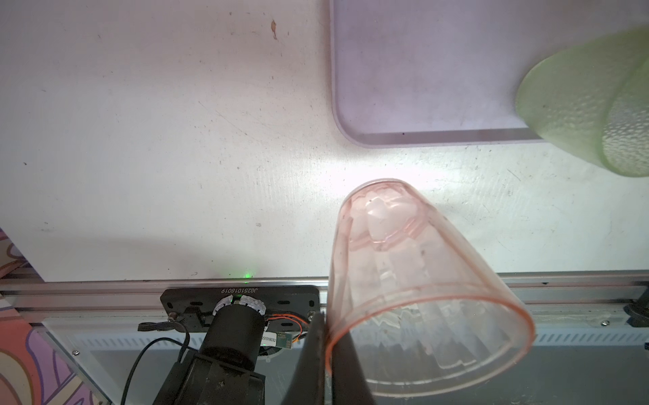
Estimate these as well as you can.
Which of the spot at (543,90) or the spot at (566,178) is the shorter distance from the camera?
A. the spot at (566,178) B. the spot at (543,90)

B

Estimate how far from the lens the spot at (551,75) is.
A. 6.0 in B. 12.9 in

A

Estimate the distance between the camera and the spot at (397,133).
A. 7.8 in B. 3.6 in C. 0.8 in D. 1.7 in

A

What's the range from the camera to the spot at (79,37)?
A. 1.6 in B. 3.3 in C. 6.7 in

C

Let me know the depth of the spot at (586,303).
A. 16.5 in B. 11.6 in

B

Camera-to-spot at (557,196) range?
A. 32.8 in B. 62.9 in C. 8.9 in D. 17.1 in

C

